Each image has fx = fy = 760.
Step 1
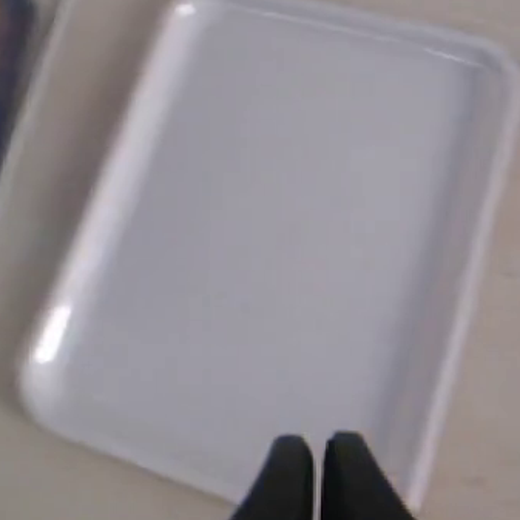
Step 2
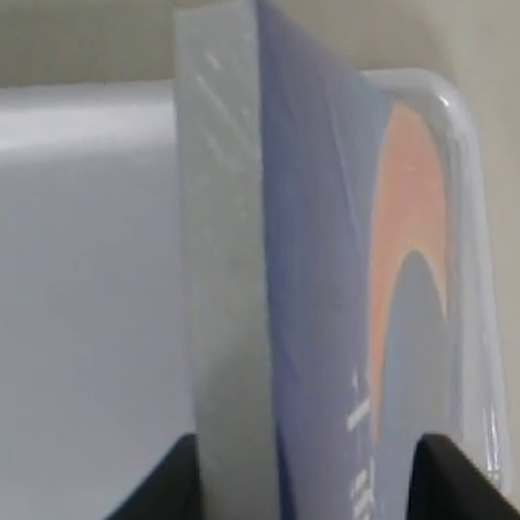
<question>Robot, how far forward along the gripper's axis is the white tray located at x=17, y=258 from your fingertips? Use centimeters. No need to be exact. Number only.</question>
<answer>10</answer>
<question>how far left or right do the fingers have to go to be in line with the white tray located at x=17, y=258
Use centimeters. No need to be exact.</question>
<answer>left by 8</answer>
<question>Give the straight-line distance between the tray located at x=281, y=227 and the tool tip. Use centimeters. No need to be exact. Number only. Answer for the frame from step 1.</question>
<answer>27</answer>
